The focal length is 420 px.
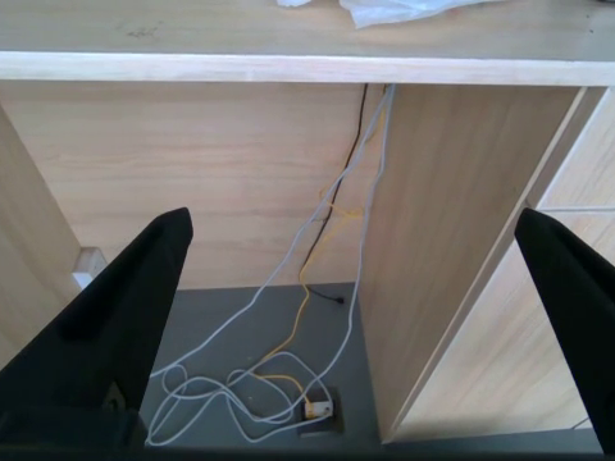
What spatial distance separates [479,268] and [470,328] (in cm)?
10.0

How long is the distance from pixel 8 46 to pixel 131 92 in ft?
1.938

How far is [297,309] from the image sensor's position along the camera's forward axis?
3.923 ft

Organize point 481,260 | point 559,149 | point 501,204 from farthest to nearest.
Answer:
point 481,260
point 501,204
point 559,149

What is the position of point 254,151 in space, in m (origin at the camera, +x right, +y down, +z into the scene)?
(-0.109, -0.163, 0.906)

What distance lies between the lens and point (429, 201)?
2.122ft

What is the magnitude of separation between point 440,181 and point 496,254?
0.585ft

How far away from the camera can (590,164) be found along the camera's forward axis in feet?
1.101

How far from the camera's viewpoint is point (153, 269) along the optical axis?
0.103 m

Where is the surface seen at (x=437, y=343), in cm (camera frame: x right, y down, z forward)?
(19.5, 17.0, 63.0)

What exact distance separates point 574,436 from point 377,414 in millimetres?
422

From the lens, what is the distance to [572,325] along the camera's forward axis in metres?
0.098

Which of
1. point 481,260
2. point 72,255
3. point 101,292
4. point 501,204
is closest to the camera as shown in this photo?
point 101,292

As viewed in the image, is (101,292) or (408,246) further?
(408,246)

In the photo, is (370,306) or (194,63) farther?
(370,306)

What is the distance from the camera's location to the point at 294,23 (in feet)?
0.954

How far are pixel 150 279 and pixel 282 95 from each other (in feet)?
2.500

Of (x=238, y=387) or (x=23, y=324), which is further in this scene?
(x=238, y=387)

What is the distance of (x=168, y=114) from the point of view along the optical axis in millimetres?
838

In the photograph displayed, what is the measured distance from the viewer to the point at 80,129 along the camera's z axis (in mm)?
856

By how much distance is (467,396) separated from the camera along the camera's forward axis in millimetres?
719

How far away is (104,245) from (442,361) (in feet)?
2.845

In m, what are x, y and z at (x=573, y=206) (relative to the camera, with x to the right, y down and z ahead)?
(0.237, -0.021, 0.372)
